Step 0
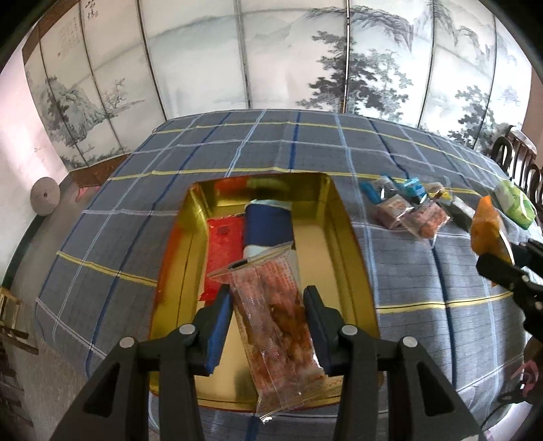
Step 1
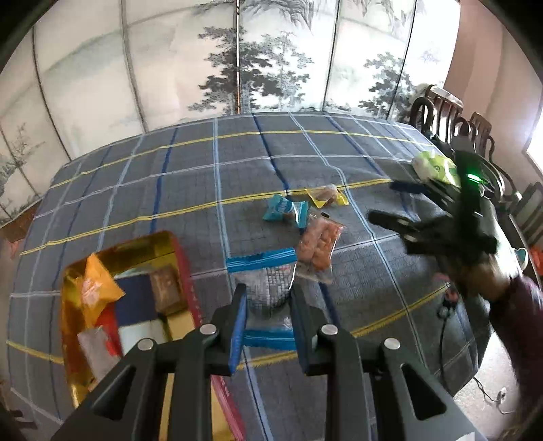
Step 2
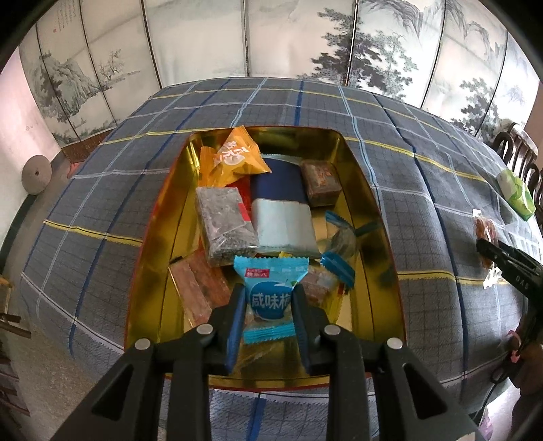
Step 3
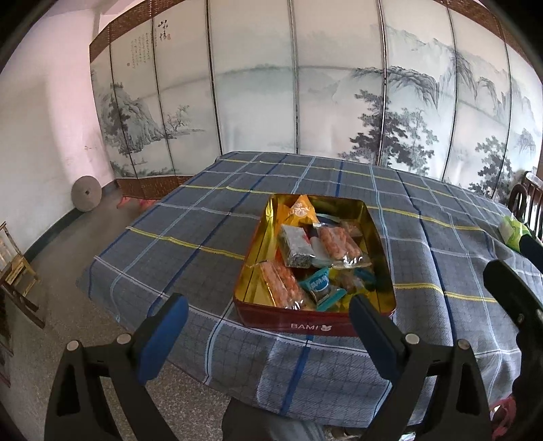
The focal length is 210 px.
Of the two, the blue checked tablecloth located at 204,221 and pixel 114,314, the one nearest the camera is pixel 114,314.
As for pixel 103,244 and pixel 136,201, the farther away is pixel 136,201.
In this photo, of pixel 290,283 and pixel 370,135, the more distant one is pixel 370,135.
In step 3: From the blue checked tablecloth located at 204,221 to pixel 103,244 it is 1.68 m.
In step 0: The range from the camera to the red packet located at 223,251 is 0.22 m.
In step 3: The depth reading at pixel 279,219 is 0.35 m.
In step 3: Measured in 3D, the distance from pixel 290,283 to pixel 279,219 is 0.13 m.
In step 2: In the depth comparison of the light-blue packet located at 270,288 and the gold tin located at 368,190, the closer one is the light-blue packet.
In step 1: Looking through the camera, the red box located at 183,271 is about 0.19 m away.
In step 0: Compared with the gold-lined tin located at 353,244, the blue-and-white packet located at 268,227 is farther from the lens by 0.04 m.
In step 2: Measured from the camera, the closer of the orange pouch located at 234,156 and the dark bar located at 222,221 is the dark bar.
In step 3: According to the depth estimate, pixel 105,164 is 2.14 m from the camera.
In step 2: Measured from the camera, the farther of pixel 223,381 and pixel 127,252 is pixel 127,252.
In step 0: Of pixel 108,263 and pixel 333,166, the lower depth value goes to pixel 108,263.
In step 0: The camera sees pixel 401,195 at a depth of 0.27 m.
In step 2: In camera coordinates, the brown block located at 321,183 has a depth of 0.20 m.
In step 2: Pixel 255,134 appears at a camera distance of 0.22 m.
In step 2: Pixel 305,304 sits 0.10 m from the camera.
